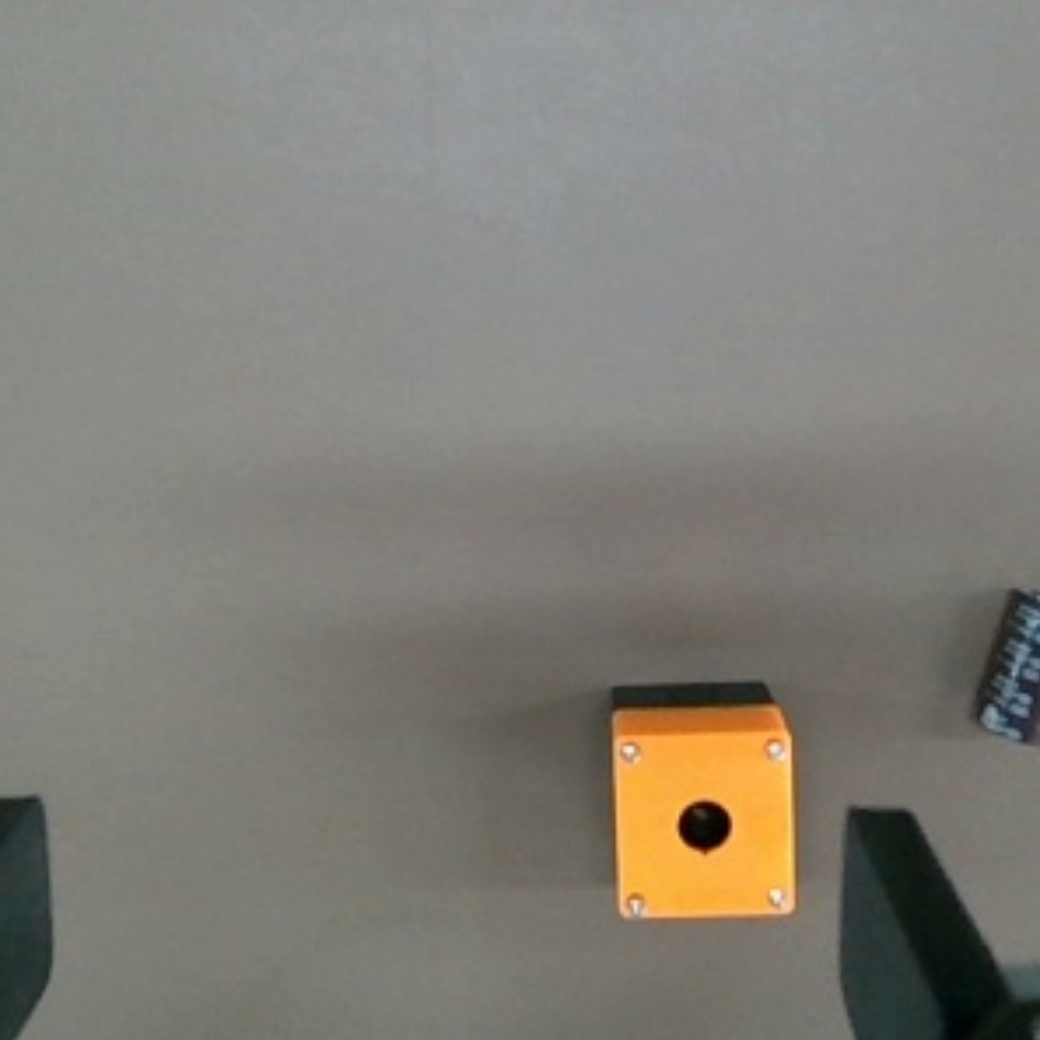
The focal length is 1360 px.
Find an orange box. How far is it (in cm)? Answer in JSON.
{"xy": [705, 754], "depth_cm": 55.1}
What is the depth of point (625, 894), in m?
0.557
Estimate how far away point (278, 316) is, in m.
0.598
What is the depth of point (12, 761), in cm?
61.9
